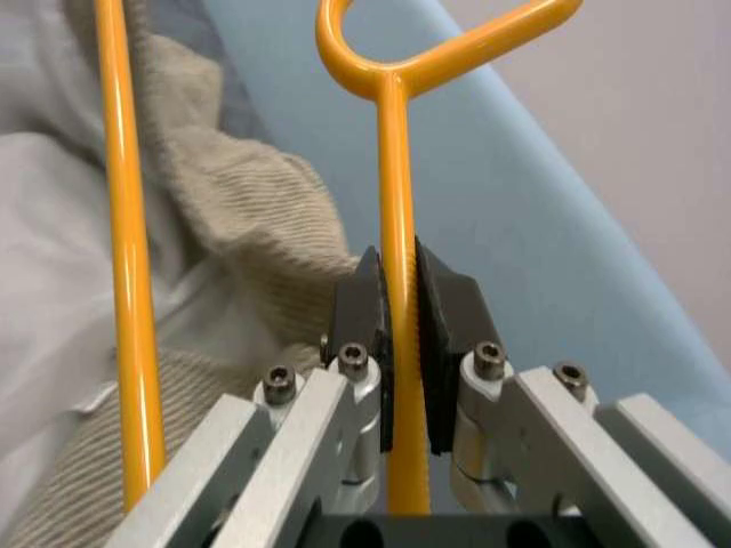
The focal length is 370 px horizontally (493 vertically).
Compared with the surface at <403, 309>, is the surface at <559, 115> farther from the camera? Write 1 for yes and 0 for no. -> 1
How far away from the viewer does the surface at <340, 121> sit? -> 75.5 centimeters
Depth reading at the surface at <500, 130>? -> 61.6 centimeters
